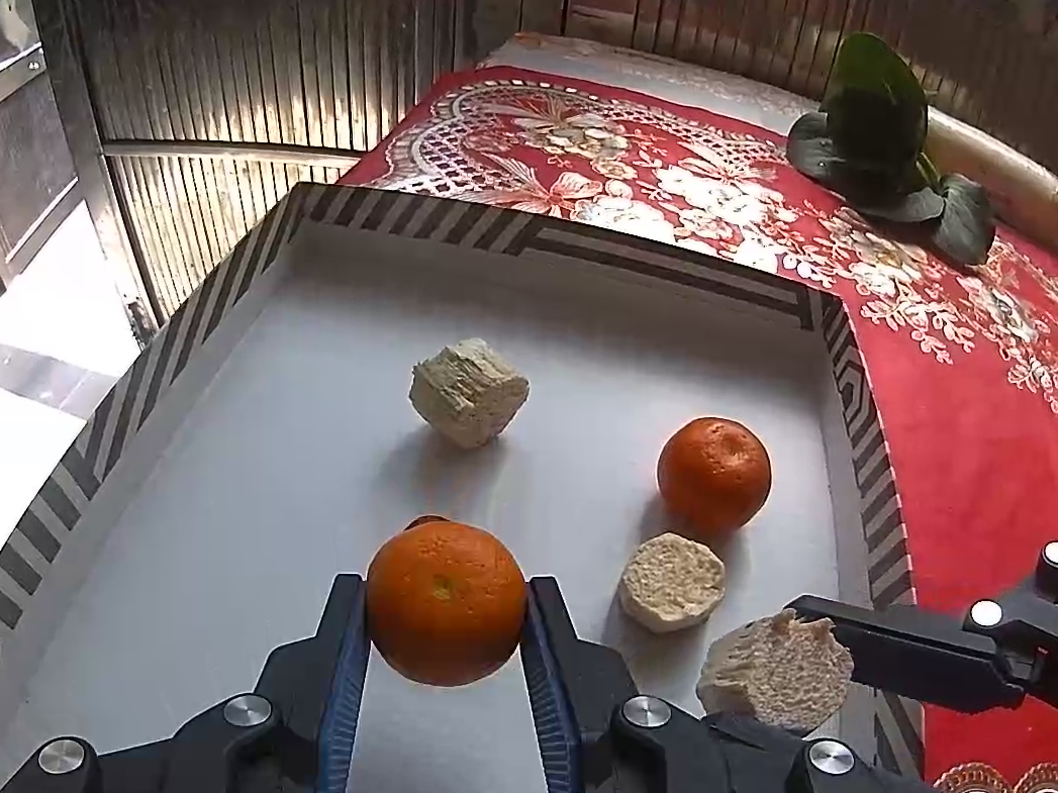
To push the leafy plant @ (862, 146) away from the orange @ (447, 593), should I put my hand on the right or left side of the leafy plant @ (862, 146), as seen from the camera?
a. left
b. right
a.
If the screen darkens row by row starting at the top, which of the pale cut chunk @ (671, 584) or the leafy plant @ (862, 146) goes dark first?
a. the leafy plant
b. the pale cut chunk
a.
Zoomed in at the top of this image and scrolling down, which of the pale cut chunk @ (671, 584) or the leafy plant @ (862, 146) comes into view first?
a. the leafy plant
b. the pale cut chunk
a.
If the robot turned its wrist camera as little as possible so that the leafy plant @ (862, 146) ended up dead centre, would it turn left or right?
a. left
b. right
b.
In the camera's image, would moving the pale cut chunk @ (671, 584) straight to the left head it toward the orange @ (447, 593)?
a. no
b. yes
b.
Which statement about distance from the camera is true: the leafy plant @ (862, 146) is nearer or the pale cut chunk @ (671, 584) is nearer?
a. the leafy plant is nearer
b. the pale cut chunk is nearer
b.
